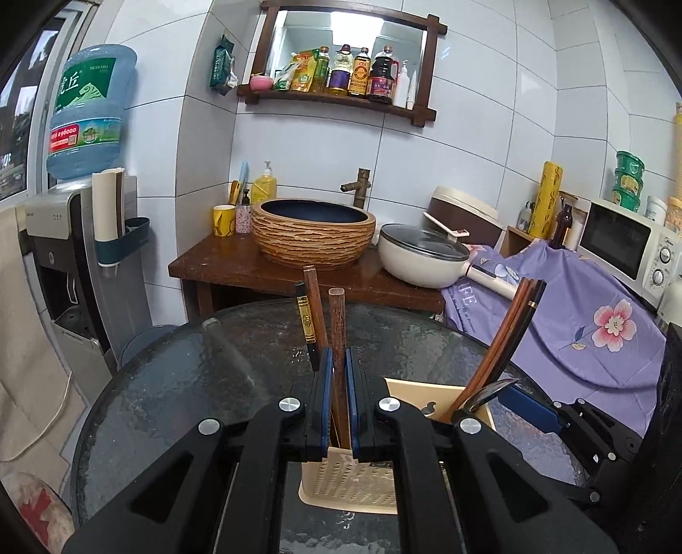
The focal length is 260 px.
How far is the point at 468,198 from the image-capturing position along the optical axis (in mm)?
820

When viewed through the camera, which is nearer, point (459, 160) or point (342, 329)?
point (342, 329)

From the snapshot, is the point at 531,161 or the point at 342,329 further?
the point at 531,161

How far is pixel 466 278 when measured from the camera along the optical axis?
719 millimetres

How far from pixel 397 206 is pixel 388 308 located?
0.583 m

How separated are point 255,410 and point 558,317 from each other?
2.840 ft

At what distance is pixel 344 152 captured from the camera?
3.073 feet

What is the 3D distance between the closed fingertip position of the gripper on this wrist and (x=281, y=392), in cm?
26.1

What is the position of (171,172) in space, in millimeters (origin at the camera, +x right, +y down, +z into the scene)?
(-478, -323, 573)

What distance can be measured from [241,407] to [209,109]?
860mm

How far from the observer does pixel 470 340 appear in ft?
1.759

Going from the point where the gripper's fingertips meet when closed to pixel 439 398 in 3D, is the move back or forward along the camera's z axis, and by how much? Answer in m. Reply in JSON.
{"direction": "forward", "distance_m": 0.066}

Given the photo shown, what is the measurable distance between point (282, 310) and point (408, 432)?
49.2 centimetres

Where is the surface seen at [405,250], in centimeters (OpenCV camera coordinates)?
(17.0, -9.6, 67.1)

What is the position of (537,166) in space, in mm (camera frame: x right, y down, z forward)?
(979, -596, 921)

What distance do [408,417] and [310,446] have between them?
0.030m

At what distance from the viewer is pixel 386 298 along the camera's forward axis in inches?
26.75

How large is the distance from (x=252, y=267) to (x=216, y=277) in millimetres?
105

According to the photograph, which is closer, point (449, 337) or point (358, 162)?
point (449, 337)

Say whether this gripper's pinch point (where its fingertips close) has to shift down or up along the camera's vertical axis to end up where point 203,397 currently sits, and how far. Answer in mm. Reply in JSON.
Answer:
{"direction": "down", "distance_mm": 120}

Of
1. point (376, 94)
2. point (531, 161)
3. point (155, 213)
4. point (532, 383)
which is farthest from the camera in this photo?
point (531, 161)

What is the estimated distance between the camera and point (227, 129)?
2.662ft

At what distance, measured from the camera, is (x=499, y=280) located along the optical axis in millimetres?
638

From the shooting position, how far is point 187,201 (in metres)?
0.683

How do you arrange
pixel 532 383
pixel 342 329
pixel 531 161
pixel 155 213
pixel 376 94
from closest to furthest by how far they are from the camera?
pixel 342 329
pixel 532 383
pixel 155 213
pixel 376 94
pixel 531 161

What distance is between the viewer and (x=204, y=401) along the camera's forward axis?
301 millimetres

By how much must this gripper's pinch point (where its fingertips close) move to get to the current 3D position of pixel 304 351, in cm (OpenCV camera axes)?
(-6.2, 7.6, 30.8)
